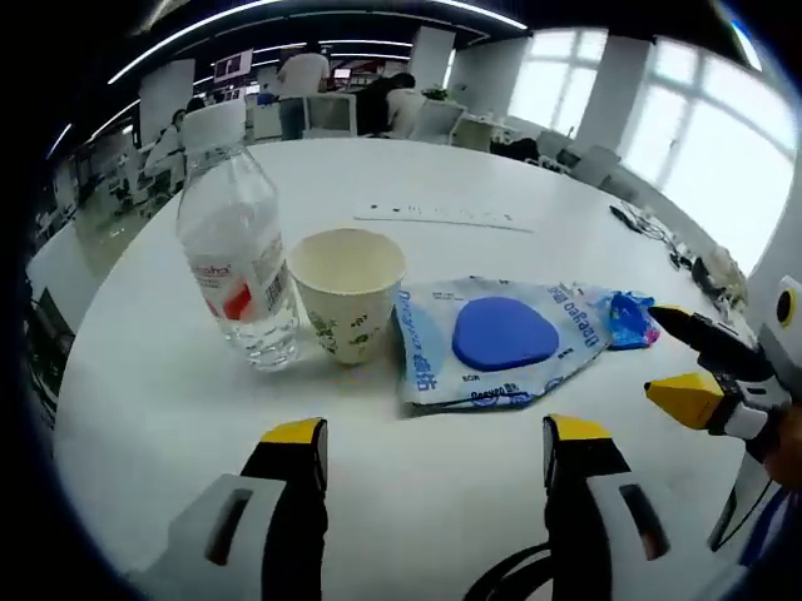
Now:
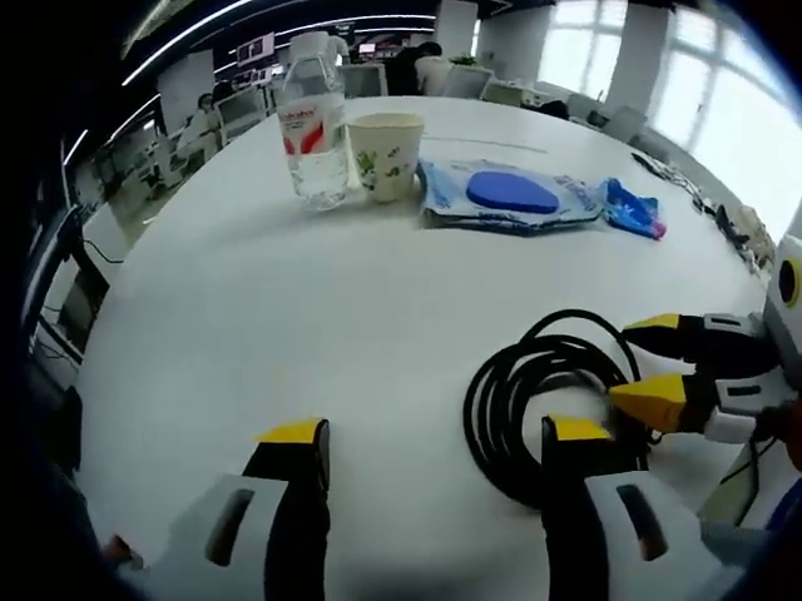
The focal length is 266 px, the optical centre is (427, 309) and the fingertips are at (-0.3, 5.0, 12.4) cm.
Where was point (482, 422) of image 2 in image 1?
out of view
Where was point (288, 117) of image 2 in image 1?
[198, 271]
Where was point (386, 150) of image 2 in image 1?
[348, 320]
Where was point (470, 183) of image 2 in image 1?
[457, 328]
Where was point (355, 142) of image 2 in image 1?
[304, 295]
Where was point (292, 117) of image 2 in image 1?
[203, 272]
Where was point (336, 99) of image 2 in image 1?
[260, 246]
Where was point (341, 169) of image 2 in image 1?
[288, 327]
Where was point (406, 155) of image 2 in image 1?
[376, 320]
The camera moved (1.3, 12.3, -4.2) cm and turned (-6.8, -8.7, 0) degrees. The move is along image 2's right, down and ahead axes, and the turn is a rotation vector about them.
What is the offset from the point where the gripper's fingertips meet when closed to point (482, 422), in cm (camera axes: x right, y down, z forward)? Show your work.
Same point in image 1: out of view, so can't triangulate
Depth ≈ 12.7 cm
Right of the camera ≈ 2.9 cm
Down from the camera ≈ 5.8 cm
Offset = (right, down, depth) - fingertips = (2.9, 5.8, 12.7) - (-0.3, 5.0, 12.4) = (3.2, 0.8, 0.3) cm
Would closing now pinch that exact spot? maybe
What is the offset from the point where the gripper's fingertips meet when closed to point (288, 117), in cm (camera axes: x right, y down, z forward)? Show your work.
Same point in image 1: (198, 271)
Lens distortion: too large to triangulate
Depth ≈ 15.0 cm
Right of the camera ≈ -11.2 cm
Down from the camera ≈ -15.6 cm
Offset = (right, down, depth) - fingertips = (-11.2, -15.6, 15.0) - (-0.3, 5.0, 12.4) = (-10.9, -20.6, 2.6) cm
Would closing now pinch that exact spot? no
